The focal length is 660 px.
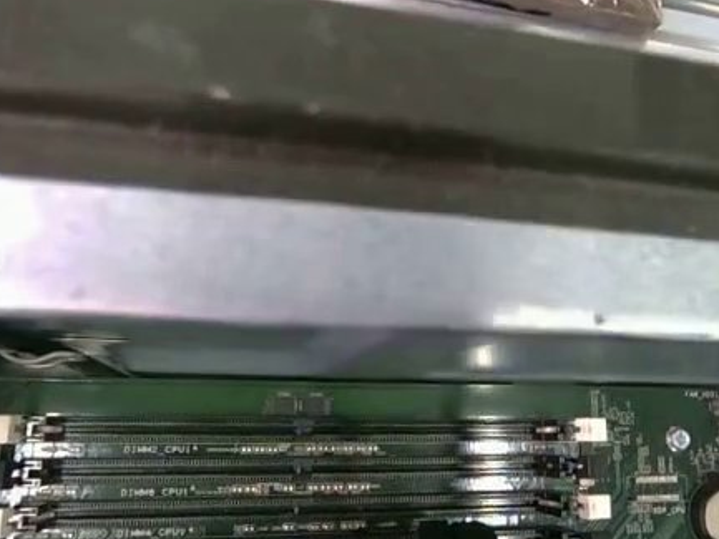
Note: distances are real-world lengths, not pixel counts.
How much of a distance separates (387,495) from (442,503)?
1.6 cm

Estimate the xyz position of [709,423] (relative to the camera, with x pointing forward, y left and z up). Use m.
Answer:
(0.202, -0.113, -0.050)

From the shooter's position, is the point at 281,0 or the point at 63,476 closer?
the point at 281,0

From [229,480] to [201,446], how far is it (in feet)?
0.037

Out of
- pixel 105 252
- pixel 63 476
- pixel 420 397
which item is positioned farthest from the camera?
pixel 420 397

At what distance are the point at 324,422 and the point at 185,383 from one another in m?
0.038

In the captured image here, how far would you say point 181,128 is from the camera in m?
0.036

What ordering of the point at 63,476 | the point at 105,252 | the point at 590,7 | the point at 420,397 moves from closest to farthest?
the point at 105,252 → the point at 63,476 → the point at 420,397 → the point at 590,7

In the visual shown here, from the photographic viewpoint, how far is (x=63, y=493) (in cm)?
16.2

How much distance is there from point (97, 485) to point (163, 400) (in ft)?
0.083

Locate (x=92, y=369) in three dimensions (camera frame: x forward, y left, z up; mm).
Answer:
(170, 67, -25)

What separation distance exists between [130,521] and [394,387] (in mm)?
76

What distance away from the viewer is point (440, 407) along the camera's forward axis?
0.186m

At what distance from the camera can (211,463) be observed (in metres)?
0.171

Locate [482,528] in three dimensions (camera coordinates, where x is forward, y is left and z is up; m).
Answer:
(0.141, -0.027, -0.057)

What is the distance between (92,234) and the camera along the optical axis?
0.111 ft

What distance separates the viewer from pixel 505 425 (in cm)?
18.7

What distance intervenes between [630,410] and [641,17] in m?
0.154

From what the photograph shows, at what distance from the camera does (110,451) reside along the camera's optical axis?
0.548 feet

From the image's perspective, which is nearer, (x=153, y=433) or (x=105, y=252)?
(x=105, y=252)

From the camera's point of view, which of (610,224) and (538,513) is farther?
(538,513)

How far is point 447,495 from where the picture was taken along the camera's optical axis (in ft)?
0.591

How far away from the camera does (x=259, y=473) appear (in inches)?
6.81
